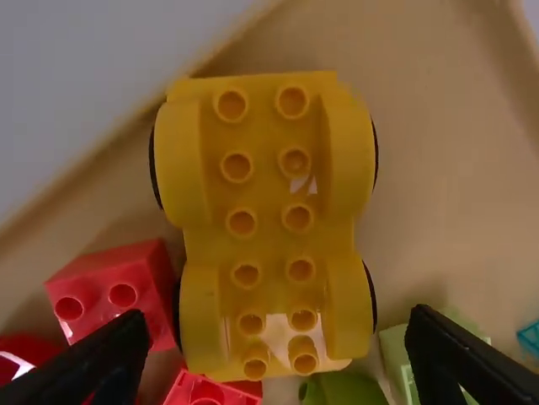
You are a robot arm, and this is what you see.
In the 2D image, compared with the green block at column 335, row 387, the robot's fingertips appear higher.
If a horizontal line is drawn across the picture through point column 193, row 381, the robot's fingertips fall above it.
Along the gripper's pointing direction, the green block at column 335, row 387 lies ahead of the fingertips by 0.5 inches.
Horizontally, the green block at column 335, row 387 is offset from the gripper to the right.
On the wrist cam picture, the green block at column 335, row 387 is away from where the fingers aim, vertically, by 1.8 inches down.
